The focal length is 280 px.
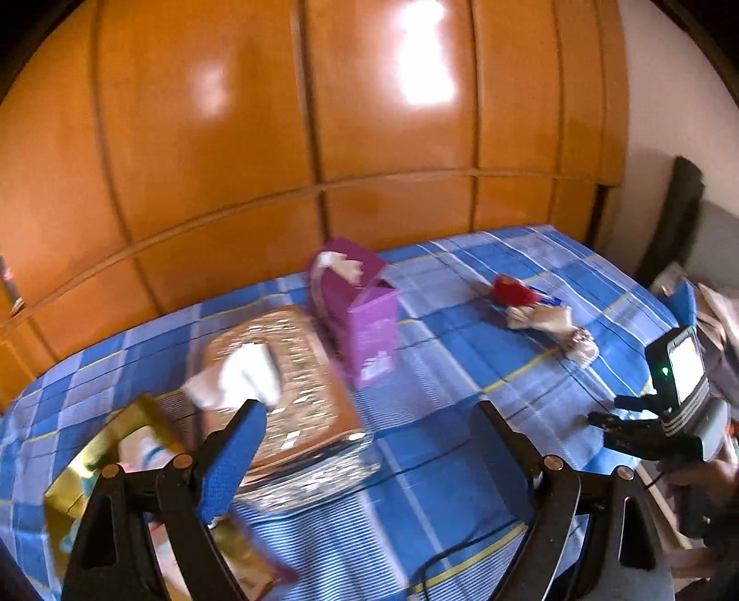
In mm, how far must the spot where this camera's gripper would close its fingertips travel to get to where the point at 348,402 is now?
69

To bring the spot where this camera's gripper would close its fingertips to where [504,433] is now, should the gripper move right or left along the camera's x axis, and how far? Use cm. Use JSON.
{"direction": "right", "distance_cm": 4.7}

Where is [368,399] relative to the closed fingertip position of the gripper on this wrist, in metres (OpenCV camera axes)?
(0.001, 0.051, 0.180)

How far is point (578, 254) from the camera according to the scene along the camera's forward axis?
582 mm

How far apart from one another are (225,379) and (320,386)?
69 mm

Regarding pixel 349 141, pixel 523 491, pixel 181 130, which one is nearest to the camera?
pixel 523 491

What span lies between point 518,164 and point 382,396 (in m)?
0.725

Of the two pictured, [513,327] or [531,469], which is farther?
[513,327]

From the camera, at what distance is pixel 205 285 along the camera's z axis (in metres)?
0.495

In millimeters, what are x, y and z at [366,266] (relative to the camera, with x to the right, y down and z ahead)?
(-1, -54, 266)

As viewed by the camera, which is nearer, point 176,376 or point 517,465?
point 517,465

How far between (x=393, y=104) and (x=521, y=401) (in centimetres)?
54.7

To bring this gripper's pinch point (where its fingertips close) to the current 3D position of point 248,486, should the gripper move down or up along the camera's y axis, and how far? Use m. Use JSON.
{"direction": "down", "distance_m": 0.076}

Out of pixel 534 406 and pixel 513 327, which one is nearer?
pixel 534 406

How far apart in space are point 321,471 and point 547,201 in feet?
3.222

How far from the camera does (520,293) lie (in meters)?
0.388

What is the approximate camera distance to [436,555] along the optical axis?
0.574 ft

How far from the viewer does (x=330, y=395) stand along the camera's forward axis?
195 mm

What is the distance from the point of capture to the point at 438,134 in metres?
0.497

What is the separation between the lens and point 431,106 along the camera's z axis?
45.2 cm

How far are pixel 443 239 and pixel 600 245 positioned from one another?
1033 millimetres

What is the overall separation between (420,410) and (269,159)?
45.8cm

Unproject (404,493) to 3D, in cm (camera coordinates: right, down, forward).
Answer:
(3.3, 15.4, 22.2)

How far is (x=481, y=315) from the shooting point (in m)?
0.420

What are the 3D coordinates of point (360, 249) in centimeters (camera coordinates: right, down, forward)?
(-0.7, -7.5, 28.4)

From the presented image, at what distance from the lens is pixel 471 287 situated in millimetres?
477

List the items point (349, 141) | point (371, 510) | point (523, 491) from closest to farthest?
point (523, 491), point (371, 510), point (349, 141)
